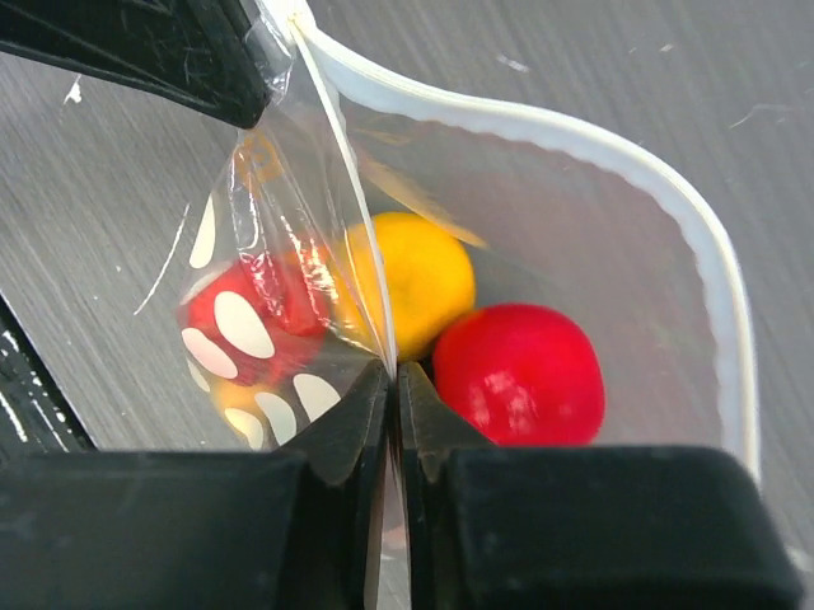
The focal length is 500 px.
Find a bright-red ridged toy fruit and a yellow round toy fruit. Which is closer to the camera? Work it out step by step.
Bright-red ridged toy fruit: pixel (515, 367), depth ≈ 20.6 cm
Yellow round toy fruit: pixel (427, 267), depth ≈ 23.6 cm
Comparison: 20.6 < 23.6
Closer: bright-red ridged toy fruit
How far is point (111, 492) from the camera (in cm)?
3.3
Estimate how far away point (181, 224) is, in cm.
32.3
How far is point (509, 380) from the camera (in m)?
0.20
